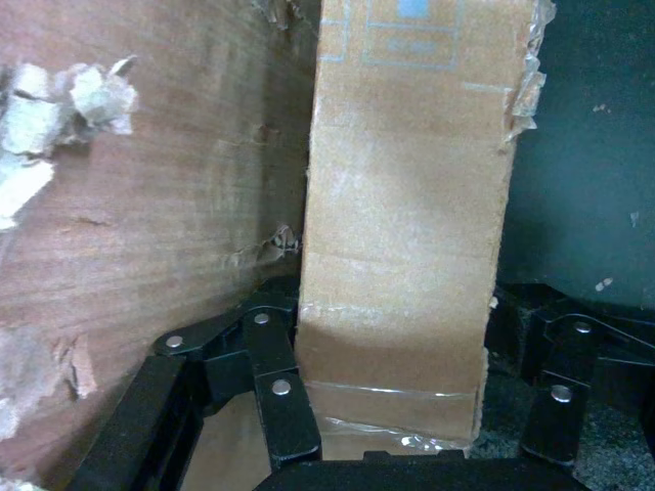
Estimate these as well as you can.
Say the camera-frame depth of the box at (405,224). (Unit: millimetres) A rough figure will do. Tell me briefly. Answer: Around 118mm.
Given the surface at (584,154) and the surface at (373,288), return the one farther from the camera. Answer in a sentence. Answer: The surface at (584,154) is further.
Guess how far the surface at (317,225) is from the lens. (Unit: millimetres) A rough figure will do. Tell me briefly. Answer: Roughly 122mm.
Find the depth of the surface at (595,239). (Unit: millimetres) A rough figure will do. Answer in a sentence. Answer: The surface at (595,239) sits about 247mm away.
